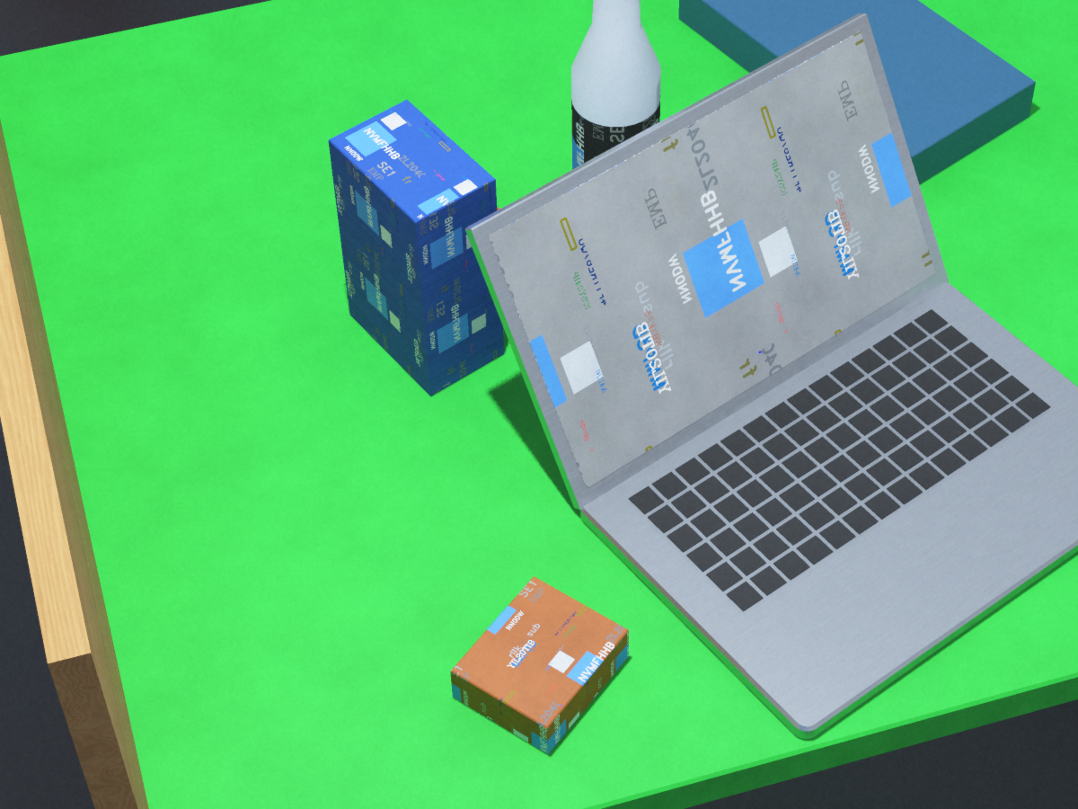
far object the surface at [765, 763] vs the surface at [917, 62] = The surface at [917, 62].
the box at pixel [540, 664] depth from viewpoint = 1.33 m.
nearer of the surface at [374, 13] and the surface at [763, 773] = The surface at [763, 773].
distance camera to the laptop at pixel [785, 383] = 1.49 m.
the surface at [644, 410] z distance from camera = 1.44 m.
